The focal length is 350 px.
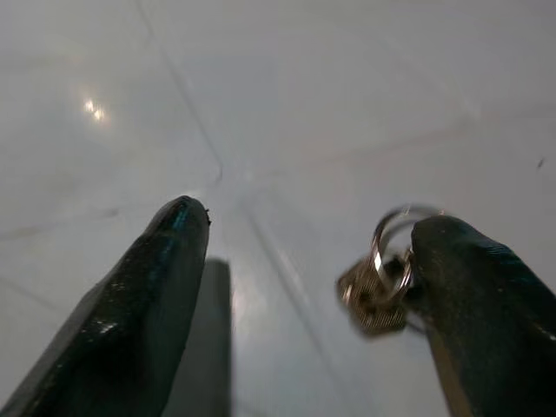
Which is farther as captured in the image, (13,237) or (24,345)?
(13,237)

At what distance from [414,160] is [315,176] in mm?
44

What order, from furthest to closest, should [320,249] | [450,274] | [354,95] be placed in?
[354,95]
[320,249]
[450,274]

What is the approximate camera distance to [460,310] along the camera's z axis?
7.6cm

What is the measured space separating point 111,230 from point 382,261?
96 mm

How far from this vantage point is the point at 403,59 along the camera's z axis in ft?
0.633

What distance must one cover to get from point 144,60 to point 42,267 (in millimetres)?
125

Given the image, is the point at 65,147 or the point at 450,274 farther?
the point at 65,147

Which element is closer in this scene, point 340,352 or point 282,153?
point 340,352

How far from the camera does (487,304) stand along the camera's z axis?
67mm

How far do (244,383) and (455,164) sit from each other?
0.389ft

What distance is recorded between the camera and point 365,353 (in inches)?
3.93

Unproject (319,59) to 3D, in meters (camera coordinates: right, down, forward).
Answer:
(0.023, -0.081, 0.191)

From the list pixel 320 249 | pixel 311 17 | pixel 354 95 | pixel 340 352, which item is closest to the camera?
pixel 340 352

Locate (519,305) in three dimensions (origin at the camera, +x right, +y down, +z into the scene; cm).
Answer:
(4.3, 1.7, 6.1)

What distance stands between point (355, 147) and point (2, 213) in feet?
0.468

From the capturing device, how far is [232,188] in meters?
0.139

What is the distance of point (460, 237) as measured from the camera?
81 mm

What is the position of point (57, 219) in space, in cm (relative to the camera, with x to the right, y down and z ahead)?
(-8.2, 0.5, 13.0)

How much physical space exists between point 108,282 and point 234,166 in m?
0.088

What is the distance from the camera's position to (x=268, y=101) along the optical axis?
0.560ft

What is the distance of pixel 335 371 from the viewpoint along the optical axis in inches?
3.81

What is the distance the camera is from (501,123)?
163 millimetres
